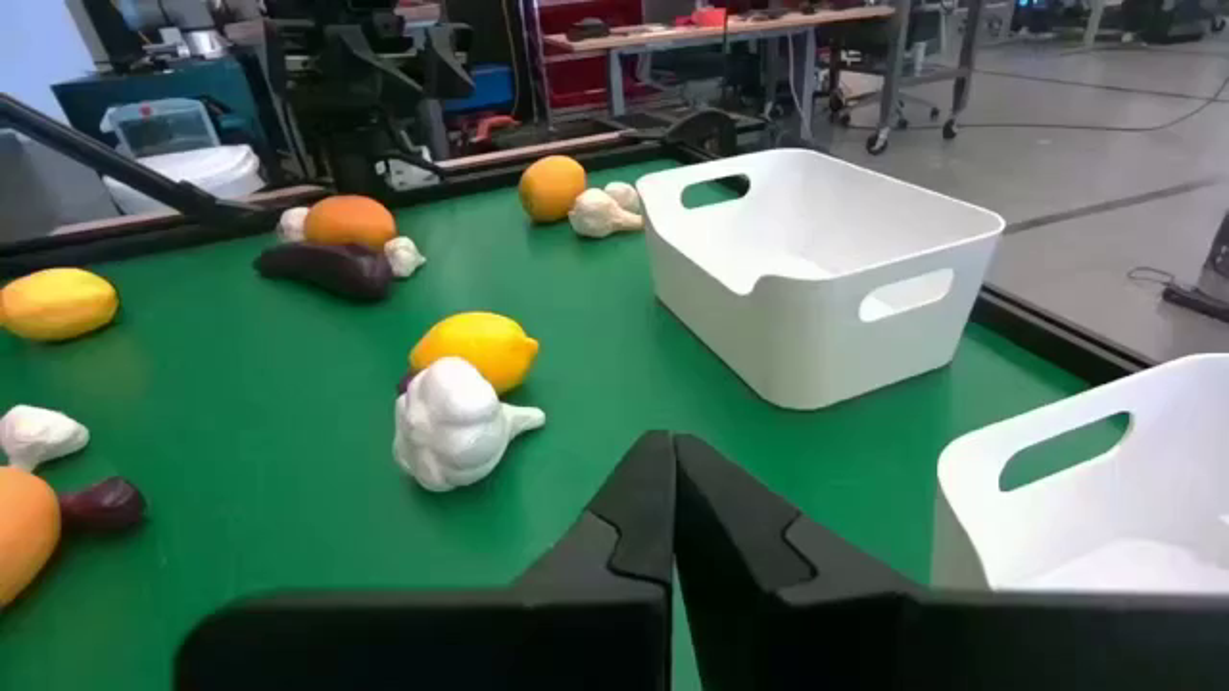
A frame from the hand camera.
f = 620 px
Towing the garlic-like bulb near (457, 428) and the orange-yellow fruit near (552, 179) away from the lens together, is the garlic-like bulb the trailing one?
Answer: yes
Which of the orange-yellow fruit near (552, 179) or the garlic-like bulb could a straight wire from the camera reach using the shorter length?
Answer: the garlic-like bulb
